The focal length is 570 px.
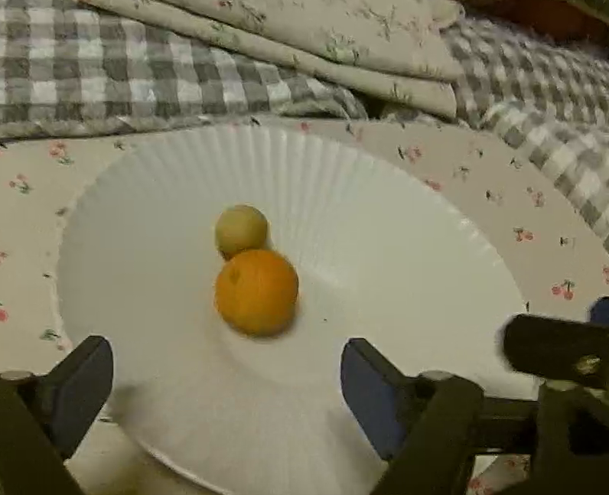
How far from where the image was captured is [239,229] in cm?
27.1

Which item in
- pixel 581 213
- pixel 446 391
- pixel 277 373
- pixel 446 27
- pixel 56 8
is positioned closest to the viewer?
pixel 446 391

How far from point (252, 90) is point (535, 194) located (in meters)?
0.21

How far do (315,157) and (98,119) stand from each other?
0.421 feet

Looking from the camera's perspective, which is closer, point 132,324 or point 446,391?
point 446,391

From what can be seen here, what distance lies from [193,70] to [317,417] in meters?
0.24

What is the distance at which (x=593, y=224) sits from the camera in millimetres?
368

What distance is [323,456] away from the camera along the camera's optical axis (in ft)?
0.66

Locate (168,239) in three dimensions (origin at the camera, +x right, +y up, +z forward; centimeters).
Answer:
(-6.2, 0.4, 25.7)

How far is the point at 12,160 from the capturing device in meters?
0.28

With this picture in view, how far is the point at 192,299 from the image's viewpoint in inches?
9.83

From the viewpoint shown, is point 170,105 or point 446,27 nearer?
point 170,105

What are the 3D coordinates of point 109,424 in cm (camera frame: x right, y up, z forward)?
(-7.4, -6.9, 20.4)

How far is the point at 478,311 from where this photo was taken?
0.27 m

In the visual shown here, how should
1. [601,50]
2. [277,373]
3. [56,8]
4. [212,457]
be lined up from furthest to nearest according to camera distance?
[601,50]
[56,8]
[277,373]
[212,457]

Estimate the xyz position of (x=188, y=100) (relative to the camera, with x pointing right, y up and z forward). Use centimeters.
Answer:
(-7.1, 9.1, 34.0)

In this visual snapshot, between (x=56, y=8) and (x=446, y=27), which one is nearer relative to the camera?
(x=56, y=8)

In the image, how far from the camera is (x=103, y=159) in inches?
11.99

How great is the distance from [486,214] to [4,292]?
0.937ft

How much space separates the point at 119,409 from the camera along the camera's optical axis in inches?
6.70

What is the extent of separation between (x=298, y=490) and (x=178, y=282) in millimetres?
112

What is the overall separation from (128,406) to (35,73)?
0.23 metres

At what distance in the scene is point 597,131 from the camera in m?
0.42
